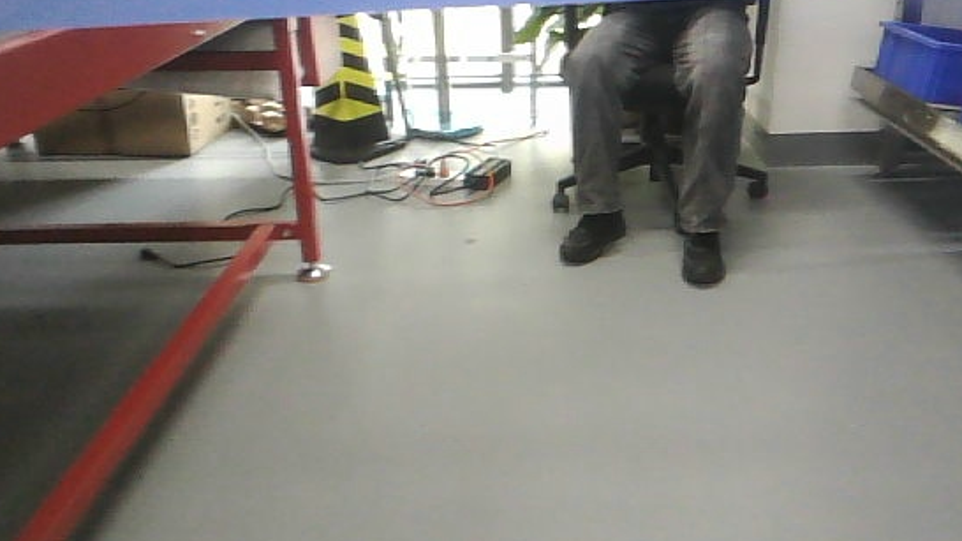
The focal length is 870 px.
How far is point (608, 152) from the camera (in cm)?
223.3
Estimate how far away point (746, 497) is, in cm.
142.7
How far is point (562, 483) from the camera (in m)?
1.47
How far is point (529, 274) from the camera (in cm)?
225.7
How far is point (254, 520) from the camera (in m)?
1.40
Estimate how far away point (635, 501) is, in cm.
142.2
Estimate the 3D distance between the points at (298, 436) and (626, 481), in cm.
61.9
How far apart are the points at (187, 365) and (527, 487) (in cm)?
66.0
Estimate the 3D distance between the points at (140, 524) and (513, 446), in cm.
61.9
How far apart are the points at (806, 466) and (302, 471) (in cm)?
86.3
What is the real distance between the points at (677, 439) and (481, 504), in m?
0.37
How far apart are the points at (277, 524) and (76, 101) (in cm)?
71.2
